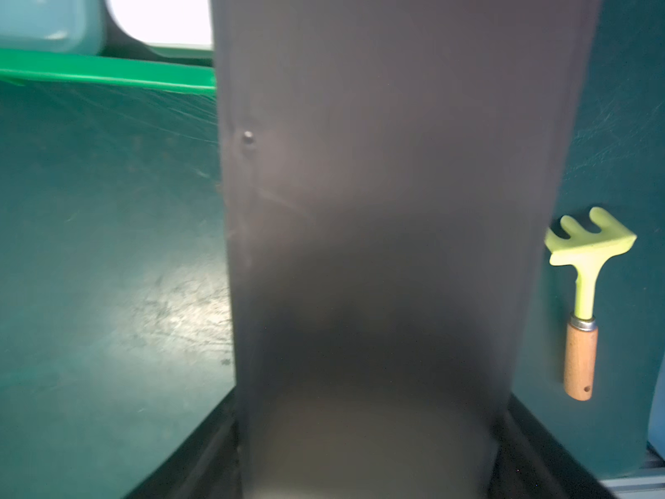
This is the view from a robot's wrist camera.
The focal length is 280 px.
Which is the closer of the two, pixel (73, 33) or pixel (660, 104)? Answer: Pixel (73, 33)
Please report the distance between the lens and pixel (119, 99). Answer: 214 millimeters
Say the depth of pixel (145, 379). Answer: 263 millimeters
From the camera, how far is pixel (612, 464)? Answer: 319 millimeters
